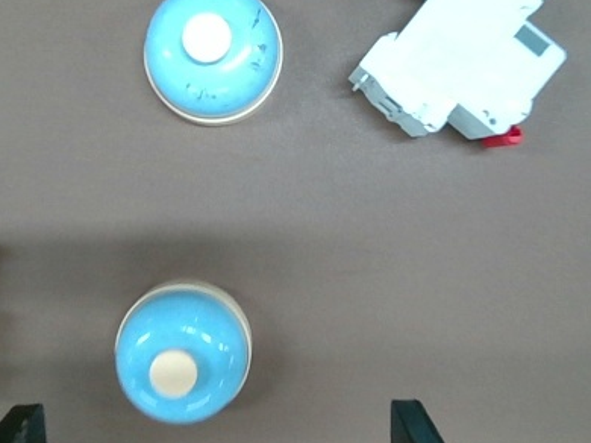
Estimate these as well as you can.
Compared with the jaws, the white circuit breaker @ 467,67 is off to the right.
For pointing at the white circuit breaker @ 467,67, the required shift in the wrist image is up.
